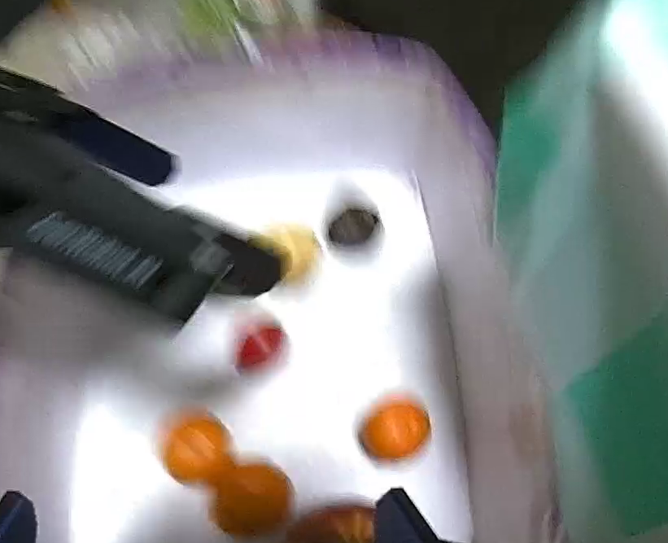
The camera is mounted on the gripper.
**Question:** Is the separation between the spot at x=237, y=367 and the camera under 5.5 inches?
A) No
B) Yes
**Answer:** A) No

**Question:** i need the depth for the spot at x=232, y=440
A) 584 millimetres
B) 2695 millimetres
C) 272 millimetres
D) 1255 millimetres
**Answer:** C) 272 millimetres

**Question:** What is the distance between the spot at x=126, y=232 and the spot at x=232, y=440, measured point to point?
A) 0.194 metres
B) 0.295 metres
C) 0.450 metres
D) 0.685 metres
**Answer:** A) 0.194 metres

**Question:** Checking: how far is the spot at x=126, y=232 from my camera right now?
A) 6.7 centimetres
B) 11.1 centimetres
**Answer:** B) 11.1 centimetres

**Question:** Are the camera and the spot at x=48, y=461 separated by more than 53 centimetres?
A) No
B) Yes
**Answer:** A) No

